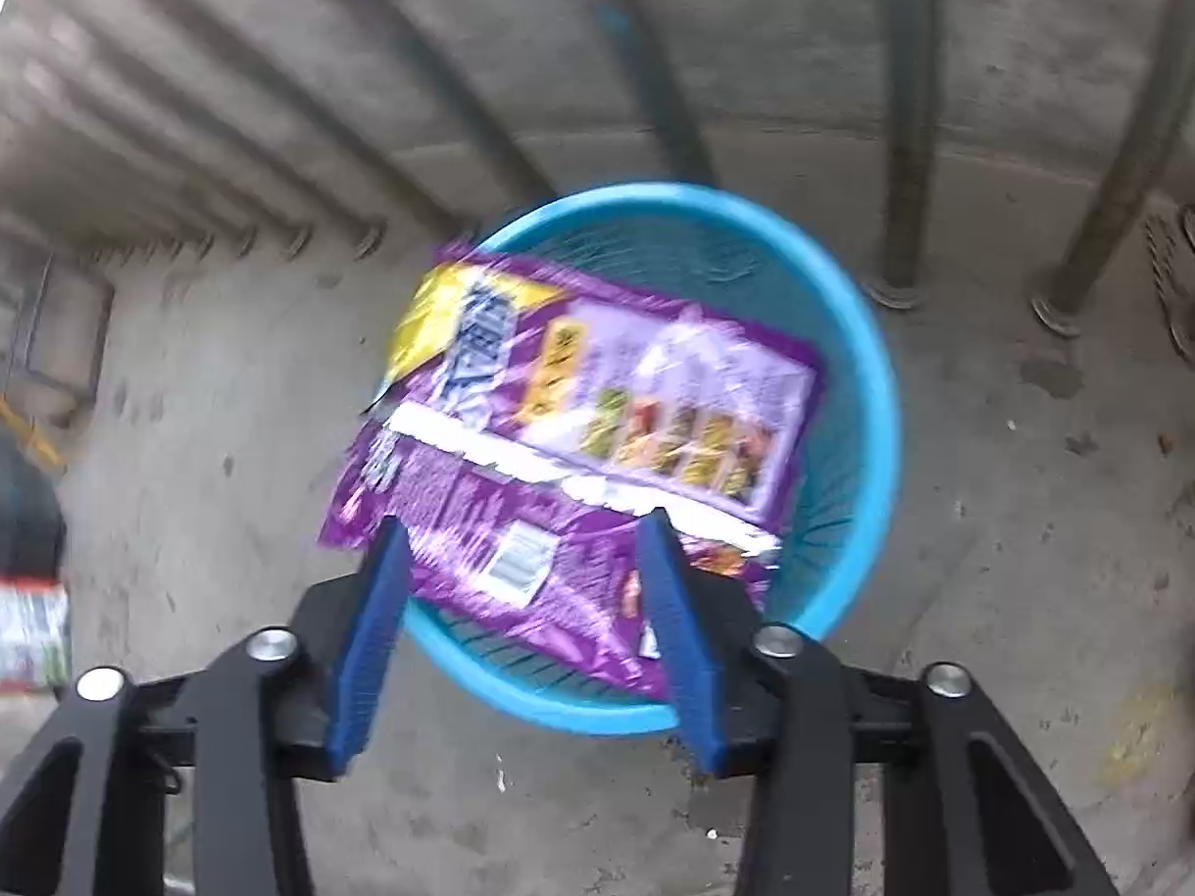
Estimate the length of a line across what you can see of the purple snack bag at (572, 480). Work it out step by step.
Physical span ≈ 16.0 cm
Edge pixels: (511, 637), (646, 292)
Span in the image = sqrt((646 - 511)^2 + (637 - 292)^2) = 370 px
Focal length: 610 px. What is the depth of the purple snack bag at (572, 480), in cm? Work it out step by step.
Distance = focal length * physical span / span in the image = 610 * 16.0 / 370 = 26.4 cm
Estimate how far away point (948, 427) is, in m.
0.38
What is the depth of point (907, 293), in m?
0.42
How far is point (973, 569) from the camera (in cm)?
34.3
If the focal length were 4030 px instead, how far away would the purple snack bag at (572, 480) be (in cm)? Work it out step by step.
Distance = focal length * physical span / span in the image = 4030 * 16.0 / 370 = 174.3 cm
